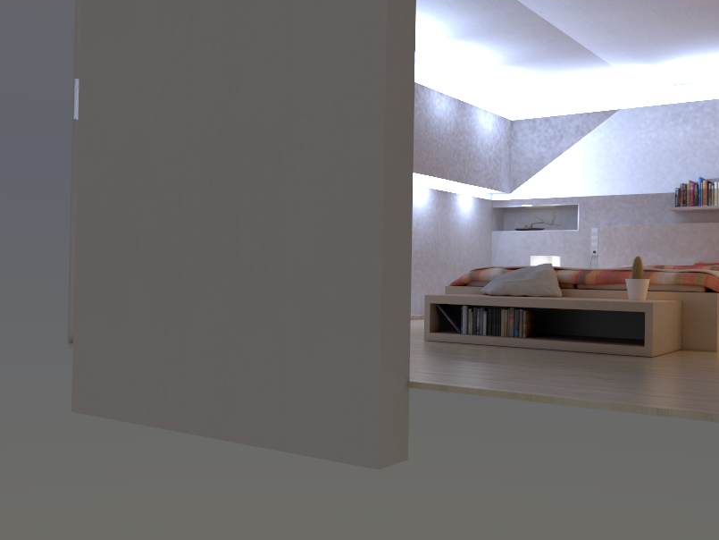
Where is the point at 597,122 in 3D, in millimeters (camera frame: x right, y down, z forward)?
(2529, -1558, 8330)

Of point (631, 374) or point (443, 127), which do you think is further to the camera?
point (443, 127)

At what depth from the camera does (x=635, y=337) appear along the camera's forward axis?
499 cm

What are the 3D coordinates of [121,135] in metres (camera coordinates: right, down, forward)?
(-1.22, -0.69, 4.08)

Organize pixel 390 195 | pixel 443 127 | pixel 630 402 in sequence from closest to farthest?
pixel 630 402
pixel 390 195
pixel 443 127

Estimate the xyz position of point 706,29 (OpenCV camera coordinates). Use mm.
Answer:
(2692, -1865, 6063)

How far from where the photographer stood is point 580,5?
5618 millimetres

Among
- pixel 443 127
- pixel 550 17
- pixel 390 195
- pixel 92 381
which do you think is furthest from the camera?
pixel 443 127

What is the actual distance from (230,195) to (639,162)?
5.70 meters

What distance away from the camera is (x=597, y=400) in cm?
282

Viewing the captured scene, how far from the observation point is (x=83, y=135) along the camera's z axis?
4.26 meters

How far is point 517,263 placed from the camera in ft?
29.0

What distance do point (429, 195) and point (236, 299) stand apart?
4.59m

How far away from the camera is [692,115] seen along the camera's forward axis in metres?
7.76

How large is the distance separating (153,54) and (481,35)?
3.26 meters

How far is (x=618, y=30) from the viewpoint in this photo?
6161 mm

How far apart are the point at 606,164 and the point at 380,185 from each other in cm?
578

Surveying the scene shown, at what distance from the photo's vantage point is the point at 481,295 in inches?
213

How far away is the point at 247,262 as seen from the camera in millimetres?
3539

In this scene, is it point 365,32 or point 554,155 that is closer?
point 365,32

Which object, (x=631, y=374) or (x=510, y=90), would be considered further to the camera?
(x=510, y=90)

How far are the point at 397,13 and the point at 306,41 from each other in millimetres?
420

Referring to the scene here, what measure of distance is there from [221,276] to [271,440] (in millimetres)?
773
